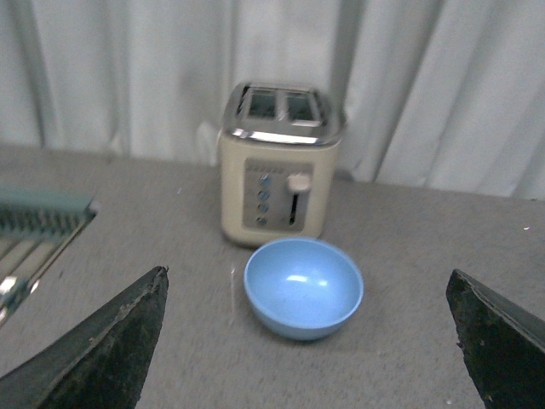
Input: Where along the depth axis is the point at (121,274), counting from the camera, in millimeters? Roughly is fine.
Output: It's 447 mm away.
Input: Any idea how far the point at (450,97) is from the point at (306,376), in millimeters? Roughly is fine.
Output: It comes to 518 mm.
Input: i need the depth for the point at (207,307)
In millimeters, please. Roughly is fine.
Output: 413 mm from the camera.
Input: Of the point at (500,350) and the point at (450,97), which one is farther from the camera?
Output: The point at (450,97), by depth.
